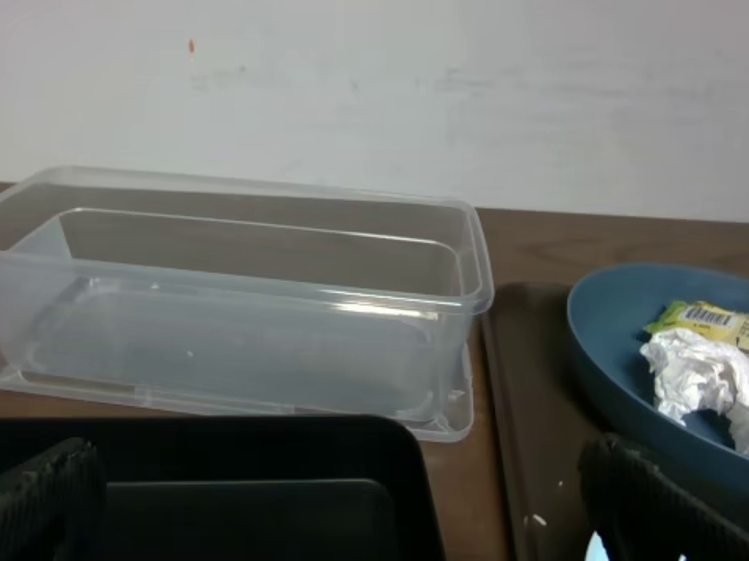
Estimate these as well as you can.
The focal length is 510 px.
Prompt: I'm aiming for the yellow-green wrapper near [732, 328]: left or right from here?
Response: right

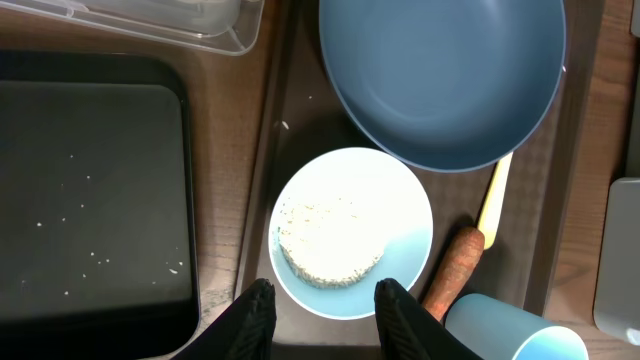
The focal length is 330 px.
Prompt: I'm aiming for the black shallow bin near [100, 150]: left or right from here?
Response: left

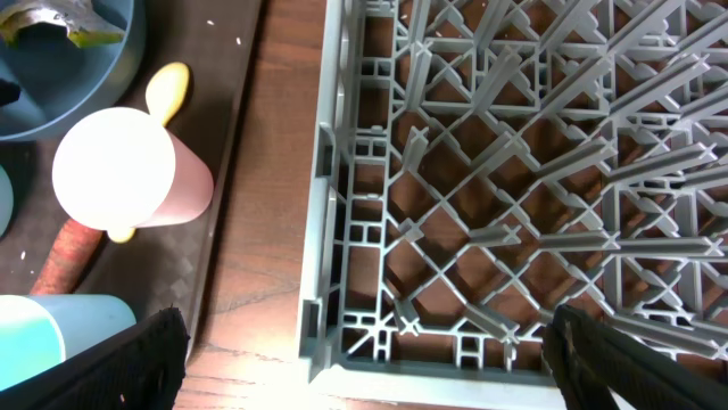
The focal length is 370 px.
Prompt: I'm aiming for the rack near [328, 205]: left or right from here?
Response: left

